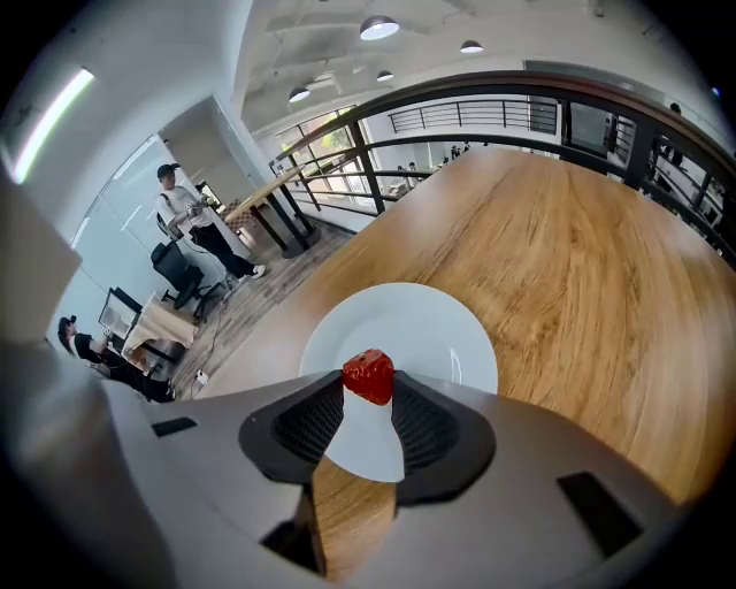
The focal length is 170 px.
What's the camera depth reading for the plate located at (432, 335) (millimetres)? Digits only.
Answer: 141
Tell me: the spot at (248, 205) or the spot at (239, 250), which is nearer the camera?
Answer: spot at (248, 205)
Which one is more distant from the lens: the spot at (490, 306) or the spot at (459, 190)?
Answer: spot at (459, 190)
How much farther from the viewer is the spot at (283, 270) than the spot at (276, 338) (millimetres)? Digits only.
Answer: 1477
Give an estimate of the distance between the spot at (496, 251) and the plate located at (432, 335). I need it in millimetres. Digits only.
Answer: 117
In three-dimensional space, how far apart are the spot at (276, 338) and the spot at (459, 190) (millimetres)? Digits only.
Answer: 348
